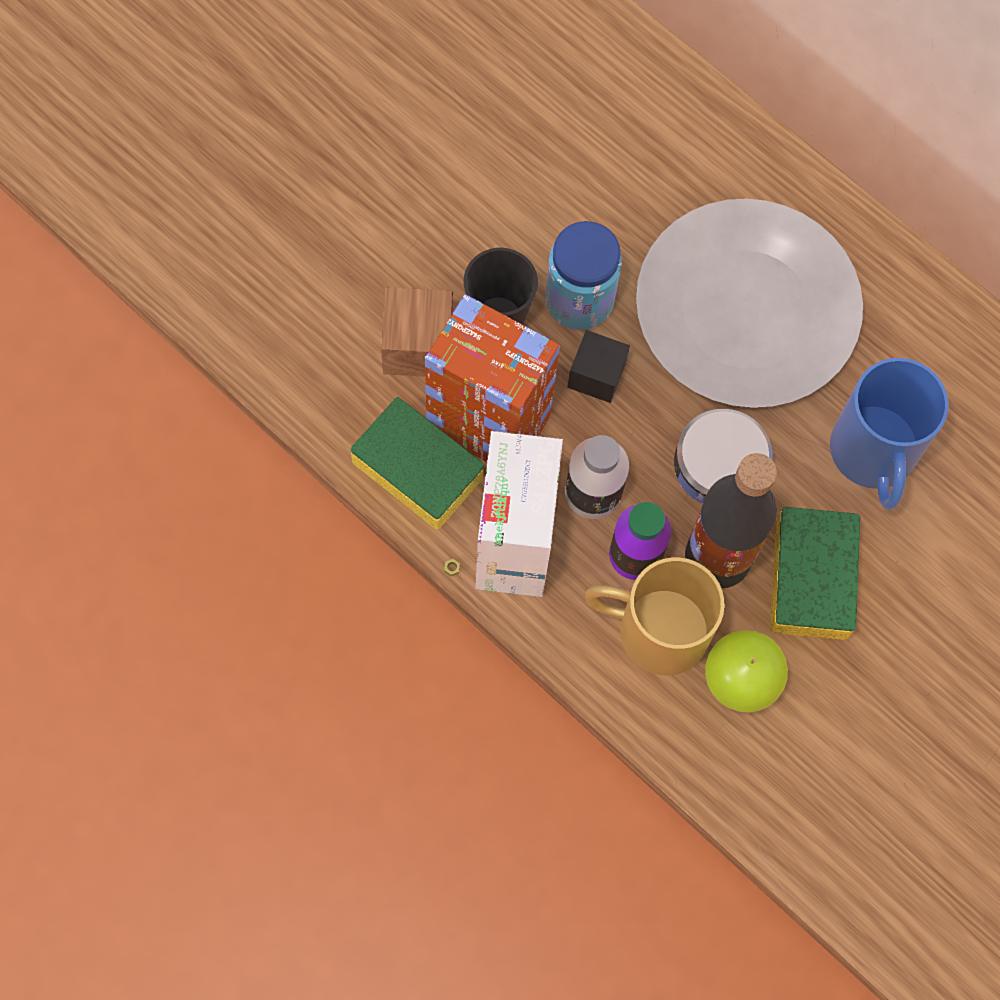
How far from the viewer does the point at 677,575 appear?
1.683 metres

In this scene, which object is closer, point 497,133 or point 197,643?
point 497,133

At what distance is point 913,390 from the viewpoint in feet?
5.679

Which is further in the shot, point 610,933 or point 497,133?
point 610,933

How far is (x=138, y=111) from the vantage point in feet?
6.138

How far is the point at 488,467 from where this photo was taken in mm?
1610

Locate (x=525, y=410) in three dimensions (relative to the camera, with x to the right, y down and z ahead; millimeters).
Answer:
(21, -74, 1629)

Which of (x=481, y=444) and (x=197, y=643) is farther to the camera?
(x=197, y=643)

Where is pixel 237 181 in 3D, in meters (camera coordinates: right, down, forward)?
(-0.247, -0.299, 1.850)

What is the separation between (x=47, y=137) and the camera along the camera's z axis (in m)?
1.860

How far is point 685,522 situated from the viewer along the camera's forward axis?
1756 millimetres

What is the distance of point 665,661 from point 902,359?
330 millimetres

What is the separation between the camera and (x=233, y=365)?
179.2 centimetres

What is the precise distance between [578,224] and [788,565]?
13.78 inches

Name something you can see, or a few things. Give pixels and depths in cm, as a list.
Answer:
- plate (749, 303): 182.0 cm
- sponge (815, 573): 170.6 cm

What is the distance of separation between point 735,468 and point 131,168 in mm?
634

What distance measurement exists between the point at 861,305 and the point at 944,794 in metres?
0.449

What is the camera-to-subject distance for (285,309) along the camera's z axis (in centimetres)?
181.1
